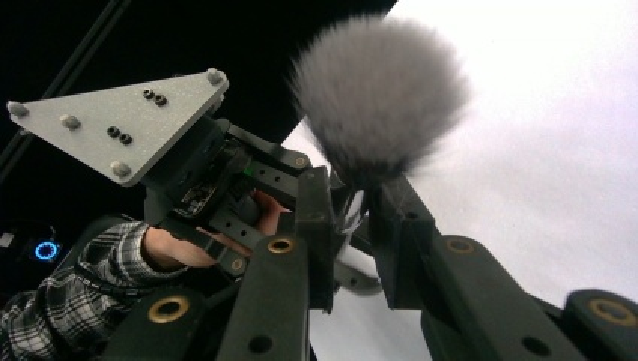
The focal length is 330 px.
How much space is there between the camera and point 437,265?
68 mm

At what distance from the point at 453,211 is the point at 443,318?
0.574 feet

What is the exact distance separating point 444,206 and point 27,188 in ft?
3.361

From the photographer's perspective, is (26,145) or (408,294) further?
(26,145)

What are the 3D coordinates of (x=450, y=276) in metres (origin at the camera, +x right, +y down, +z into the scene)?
(0.025, 0.018, 0.062)

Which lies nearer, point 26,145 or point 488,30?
point 488,30

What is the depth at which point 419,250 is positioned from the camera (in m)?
0.074

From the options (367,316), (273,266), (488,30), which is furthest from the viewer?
(488,30)

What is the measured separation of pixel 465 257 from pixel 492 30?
0.300 meters

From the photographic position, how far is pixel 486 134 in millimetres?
241

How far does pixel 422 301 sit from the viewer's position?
0.077 metres

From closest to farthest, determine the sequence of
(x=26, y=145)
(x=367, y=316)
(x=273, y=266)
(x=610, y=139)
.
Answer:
(x=273, y=266)
(x=610, y=139)
(x=367, y=316)
(x=26, y=145)

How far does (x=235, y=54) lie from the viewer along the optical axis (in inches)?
35.86

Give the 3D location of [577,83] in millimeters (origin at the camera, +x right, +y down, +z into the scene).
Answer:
(168, -63, 210)

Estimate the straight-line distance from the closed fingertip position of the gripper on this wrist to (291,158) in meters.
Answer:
0.073

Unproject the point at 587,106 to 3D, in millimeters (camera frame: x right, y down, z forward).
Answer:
(164, -45, 198)

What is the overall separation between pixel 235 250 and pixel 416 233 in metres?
0.113

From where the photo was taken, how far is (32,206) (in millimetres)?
848

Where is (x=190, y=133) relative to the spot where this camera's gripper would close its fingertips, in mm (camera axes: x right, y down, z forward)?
(-76, -31, 60)

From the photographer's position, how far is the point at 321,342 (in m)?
0.253

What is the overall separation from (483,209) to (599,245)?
63 mm

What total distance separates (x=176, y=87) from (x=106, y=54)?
2.702 feet

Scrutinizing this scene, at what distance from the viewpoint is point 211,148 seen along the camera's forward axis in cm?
18.2

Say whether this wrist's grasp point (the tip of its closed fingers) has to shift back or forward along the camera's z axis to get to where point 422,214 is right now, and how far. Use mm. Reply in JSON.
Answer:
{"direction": "back", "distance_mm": 35}

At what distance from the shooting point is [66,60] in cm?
75.8

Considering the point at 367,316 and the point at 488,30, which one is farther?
the point at 488,30

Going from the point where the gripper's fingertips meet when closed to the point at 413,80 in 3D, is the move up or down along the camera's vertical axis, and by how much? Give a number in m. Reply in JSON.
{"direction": "up", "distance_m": 0.030}
